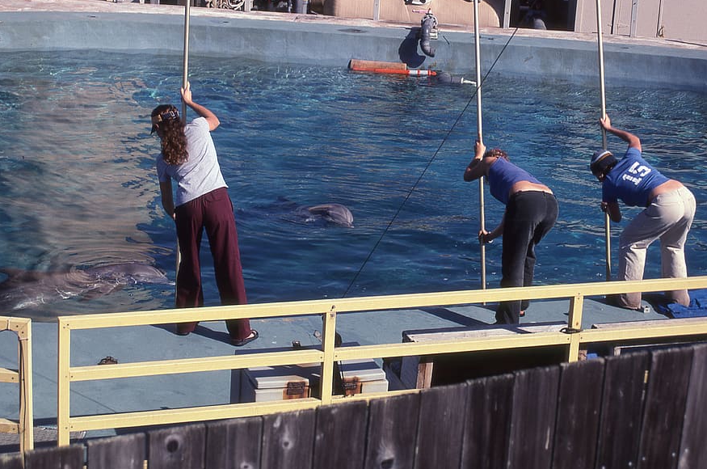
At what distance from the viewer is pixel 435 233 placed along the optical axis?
12.6 metres

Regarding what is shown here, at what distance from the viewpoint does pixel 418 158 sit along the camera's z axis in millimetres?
15952

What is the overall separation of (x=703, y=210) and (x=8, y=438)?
11.5 meters

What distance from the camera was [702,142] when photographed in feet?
58.4

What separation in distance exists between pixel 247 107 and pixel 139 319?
1496cm

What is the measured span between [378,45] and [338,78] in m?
1.79

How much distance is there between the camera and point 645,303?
819 cm

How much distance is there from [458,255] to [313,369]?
680 cm

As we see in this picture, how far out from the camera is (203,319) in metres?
4.38

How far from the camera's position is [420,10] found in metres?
25.6

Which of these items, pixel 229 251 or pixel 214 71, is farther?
pixel 214 71

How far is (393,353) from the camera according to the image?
471 cm

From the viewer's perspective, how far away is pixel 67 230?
12.1 m

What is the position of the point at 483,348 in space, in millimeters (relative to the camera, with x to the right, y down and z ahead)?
(688, 601, 4721)

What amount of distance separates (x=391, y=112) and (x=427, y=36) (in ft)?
13.0

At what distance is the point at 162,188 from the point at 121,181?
25.1ft

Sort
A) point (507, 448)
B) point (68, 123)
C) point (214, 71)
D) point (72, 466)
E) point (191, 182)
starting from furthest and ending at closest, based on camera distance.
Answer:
1. point (214, 71)
2. point (68, 123)
3. point (191, 182)
4. point (507, 448)
5. point (72, 466)

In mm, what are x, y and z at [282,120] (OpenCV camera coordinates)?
(-1444, -2321, 18134)

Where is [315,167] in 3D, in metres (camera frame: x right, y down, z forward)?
(-0.65, -1.15, 15.35)

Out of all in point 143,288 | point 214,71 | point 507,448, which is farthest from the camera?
point 214,71

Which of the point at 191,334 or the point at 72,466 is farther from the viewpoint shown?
the point at 191,334

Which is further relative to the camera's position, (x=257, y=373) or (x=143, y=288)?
(x=143, y=288)

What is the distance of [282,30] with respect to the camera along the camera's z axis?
22301mm
